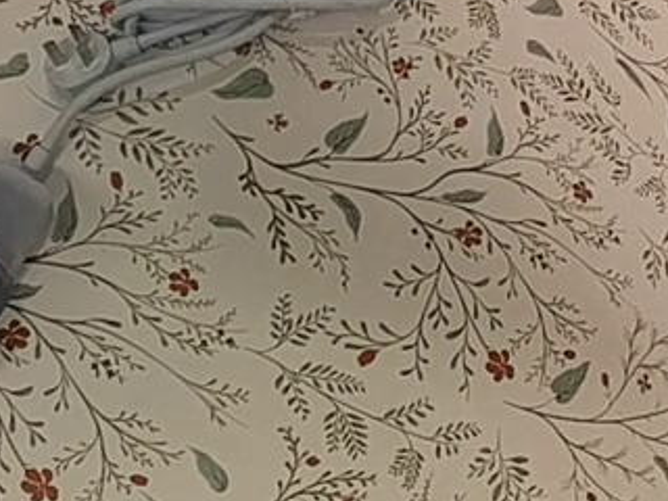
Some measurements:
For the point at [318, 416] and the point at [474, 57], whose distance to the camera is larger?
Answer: The point at [474, 57]
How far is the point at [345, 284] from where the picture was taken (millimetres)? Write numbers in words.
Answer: Three hundred seventy-four millimetres
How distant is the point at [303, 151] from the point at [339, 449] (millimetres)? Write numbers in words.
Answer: One hundred fifty-nine millimetres
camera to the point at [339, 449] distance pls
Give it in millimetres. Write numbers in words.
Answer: Three hundred fifty-four millimetres
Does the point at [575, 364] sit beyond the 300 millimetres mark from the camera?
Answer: Yes
